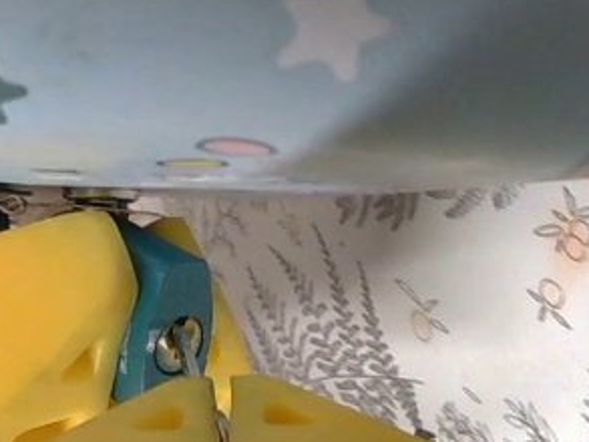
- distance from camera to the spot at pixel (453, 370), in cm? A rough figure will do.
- About 20 centimeters from the camera.
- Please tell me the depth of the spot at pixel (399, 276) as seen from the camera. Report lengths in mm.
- That's 213 millimeters.
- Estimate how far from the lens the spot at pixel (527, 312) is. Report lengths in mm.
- Its depth is about 169 millimeters.
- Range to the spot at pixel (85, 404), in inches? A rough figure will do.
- That's 4 inches.
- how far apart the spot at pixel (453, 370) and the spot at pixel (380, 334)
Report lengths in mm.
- Straight line: 33 millimeters.
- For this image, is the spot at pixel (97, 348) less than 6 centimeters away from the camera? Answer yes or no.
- No.
